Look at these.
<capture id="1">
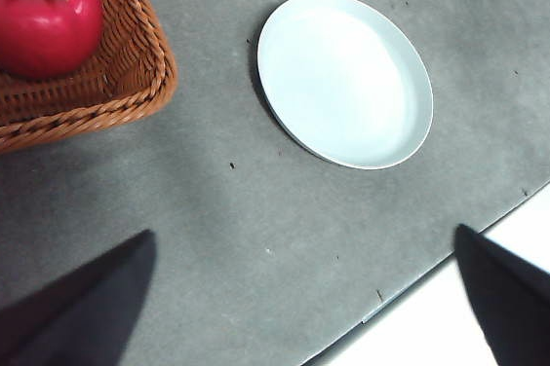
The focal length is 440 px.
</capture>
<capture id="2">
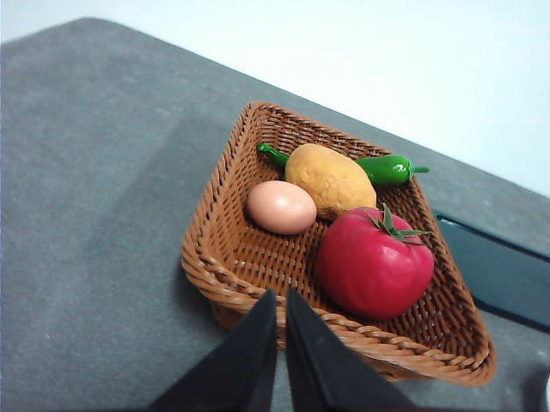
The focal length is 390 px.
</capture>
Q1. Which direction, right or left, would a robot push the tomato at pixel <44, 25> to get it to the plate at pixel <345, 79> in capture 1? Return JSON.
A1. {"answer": "right"}

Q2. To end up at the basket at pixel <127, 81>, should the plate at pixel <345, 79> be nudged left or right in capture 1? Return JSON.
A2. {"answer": "left"}

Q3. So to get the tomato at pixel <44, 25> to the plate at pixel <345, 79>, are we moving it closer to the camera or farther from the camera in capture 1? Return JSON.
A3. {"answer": "farther"}

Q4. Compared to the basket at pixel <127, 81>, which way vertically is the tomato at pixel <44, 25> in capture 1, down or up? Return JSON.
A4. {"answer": "up"}

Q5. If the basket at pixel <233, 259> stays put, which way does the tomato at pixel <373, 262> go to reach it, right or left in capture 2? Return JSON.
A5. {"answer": "left"}

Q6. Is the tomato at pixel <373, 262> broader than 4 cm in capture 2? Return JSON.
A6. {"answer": true}

